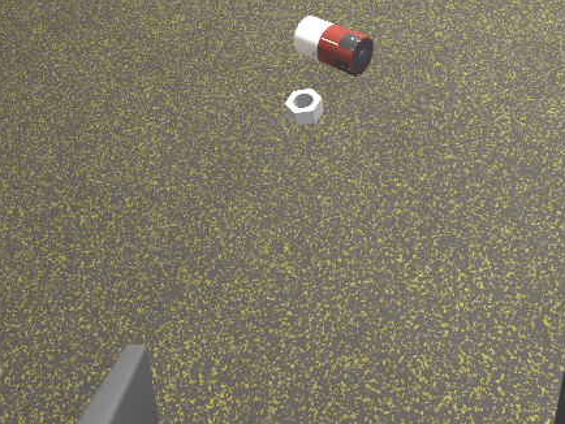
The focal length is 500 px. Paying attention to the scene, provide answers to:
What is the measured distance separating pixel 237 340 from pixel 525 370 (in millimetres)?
162

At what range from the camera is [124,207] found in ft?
1.254

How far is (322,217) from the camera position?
0.343 metres

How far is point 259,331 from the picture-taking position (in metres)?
0.304

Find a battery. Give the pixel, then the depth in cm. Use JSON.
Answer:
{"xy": [333, 46], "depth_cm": 40.3}

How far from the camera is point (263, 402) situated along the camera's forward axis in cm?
27.9

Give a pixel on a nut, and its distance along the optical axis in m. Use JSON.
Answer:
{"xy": [302, 102], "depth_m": 0.406}

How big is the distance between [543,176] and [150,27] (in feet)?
1.320

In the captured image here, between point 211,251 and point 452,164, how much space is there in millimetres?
179

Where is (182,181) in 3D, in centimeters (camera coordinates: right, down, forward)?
(-7.7, -2.4, 38.6)

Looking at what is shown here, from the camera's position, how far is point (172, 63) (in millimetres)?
477

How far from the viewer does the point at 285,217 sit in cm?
34.8

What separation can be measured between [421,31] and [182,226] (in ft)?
0.885

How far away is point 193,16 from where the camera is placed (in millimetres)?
518

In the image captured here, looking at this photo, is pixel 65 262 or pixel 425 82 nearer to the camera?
pixel 65 262

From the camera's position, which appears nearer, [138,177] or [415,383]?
[415,383]

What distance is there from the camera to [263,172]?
0.376 m

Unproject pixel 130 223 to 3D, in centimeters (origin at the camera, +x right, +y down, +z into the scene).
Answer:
(-11.2, 0.8, 37.2)
